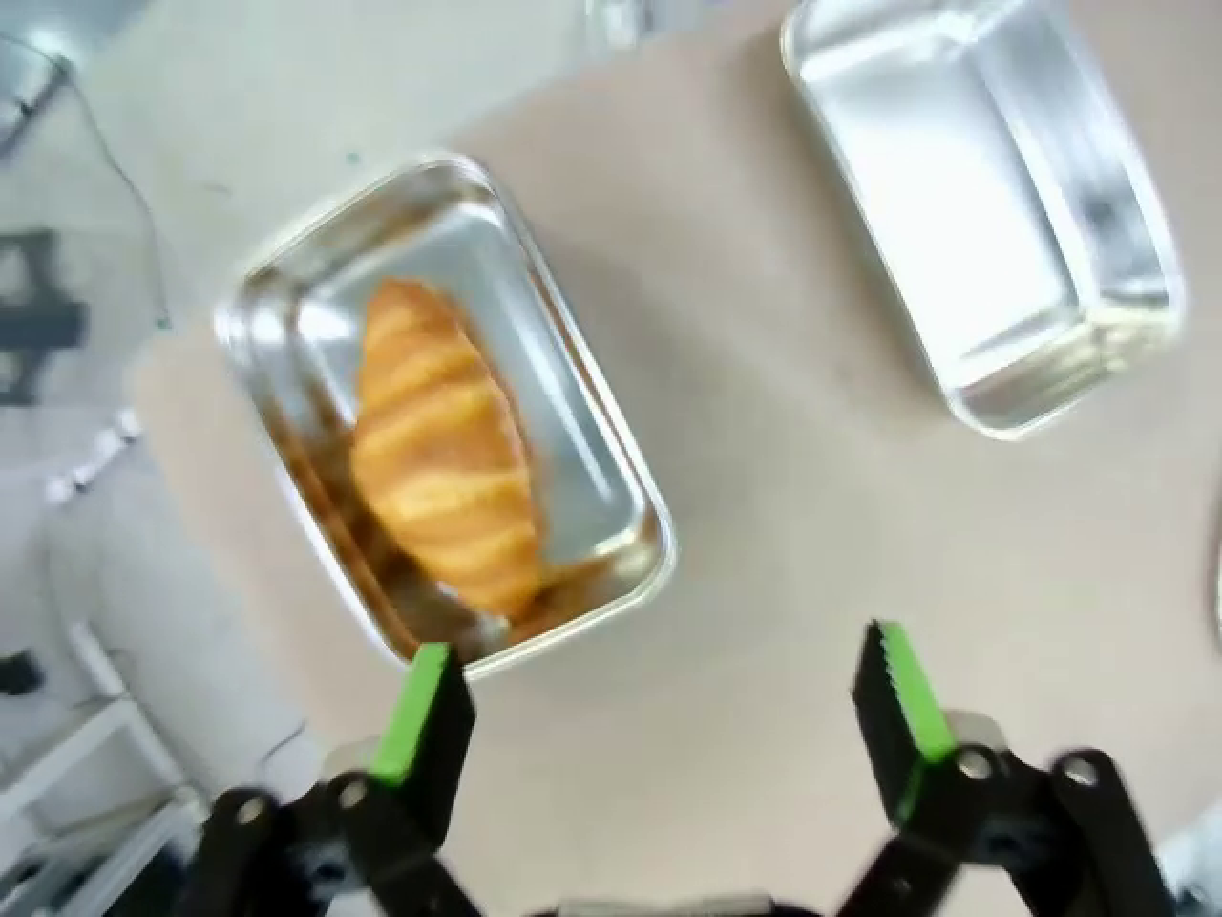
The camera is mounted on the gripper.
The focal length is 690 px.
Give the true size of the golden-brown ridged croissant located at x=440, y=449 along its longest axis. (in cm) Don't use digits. Thirteen centimetres
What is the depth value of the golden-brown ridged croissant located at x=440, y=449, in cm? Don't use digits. Twenty-five centimetres
